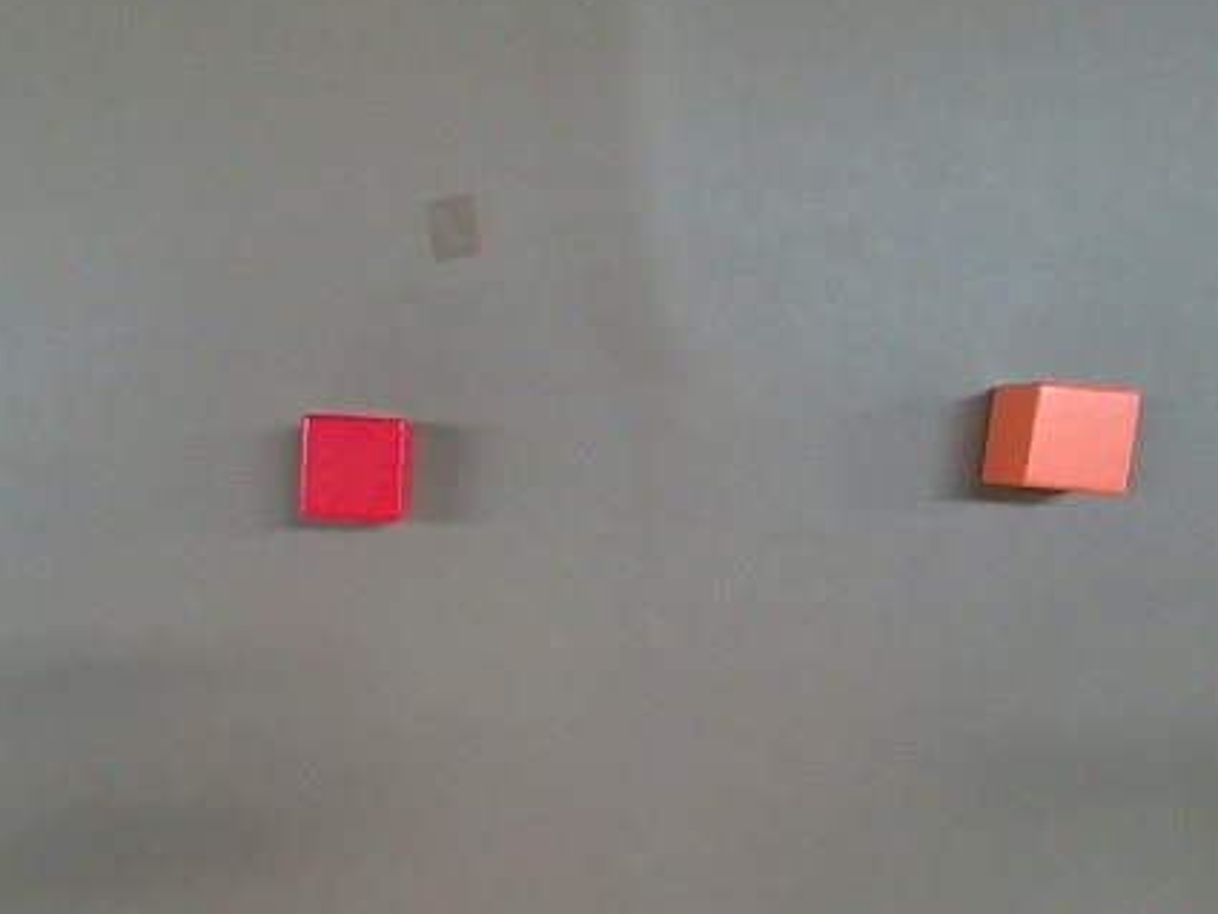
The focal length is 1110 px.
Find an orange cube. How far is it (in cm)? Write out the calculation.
Location: (1058, 439)
Edge pixels: (1055, 490), (1065, 382)
Span in the image = √((1065 - 1055)² + (490 - 382)²) = 108 px
Physical span ≈ 5.1 cm
Depth = focal length · physical span / span in the image = 1110 · 5.1 / 108 = 52.4 cm
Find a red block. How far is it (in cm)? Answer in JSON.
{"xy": [353, 468], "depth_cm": 53.2}
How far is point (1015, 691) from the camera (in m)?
0.58
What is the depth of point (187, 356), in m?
0.56
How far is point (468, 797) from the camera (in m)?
0.59
